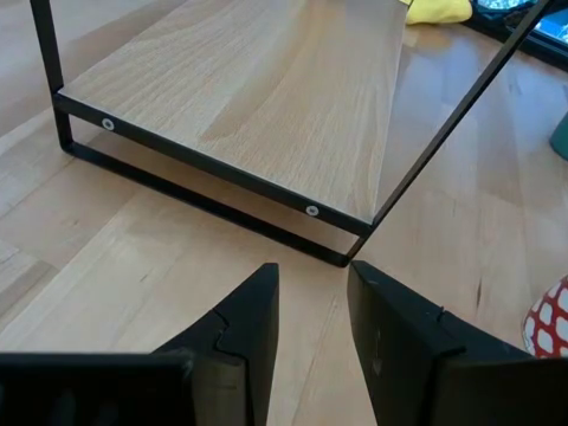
the point at 88,285 depth:
7.6 inches
dist the point at 386,122 to the point at 96,262:
8.8 inches
Distance (the point at 237,310, the point at 315,381):
5.7 inches
farther object (the point at 96,262 | the point at 492,303):
the point at 492,303
the point at 237,310 depth value:
3.0 inches
d(the point at 155,136, the point at 88,285):
3.5 inches
distance from camera to the point at 315,381:
7.8 inches
measured depth of the point at 386,122:
11.7 inches
